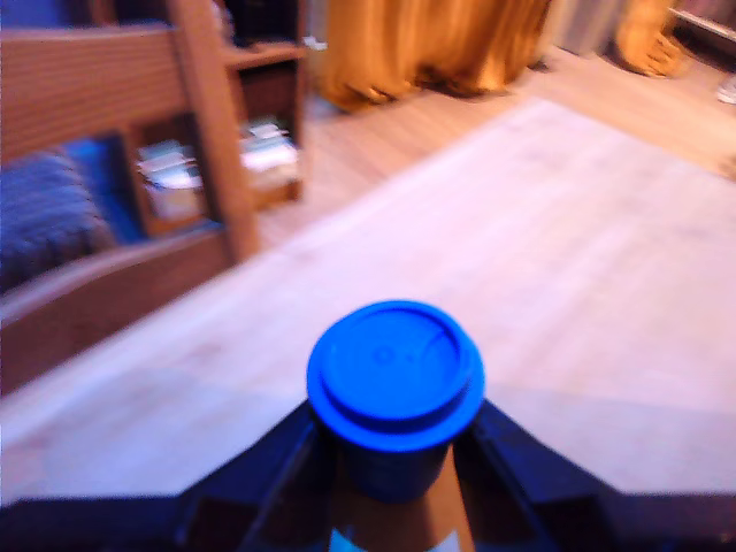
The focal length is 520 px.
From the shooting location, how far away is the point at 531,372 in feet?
0.52

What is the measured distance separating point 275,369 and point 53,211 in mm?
321

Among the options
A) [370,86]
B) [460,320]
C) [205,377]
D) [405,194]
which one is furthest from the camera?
[370,86]

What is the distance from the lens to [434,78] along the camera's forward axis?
6.038 feet

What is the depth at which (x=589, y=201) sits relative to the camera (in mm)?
221

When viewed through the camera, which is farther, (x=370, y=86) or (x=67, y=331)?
(x=370, y=86)

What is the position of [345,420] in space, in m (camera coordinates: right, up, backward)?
(-0.005, -0.024, -0.089)

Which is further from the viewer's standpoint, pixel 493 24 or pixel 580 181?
pixel 493 24

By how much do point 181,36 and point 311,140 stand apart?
1291mm

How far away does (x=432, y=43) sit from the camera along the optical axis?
5.485 feet

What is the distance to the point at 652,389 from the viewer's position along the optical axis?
15.6 cm

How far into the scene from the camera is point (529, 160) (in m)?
0.24

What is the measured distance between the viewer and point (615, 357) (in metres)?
0.16

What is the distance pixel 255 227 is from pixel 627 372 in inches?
11.01

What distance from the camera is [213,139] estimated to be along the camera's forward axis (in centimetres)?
32.8

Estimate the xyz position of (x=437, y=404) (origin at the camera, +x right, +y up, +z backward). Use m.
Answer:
(0.011, -0.021, -0.086)

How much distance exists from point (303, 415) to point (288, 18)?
107.7 cm

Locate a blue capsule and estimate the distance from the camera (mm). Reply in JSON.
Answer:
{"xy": [393, 381], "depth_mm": 90}
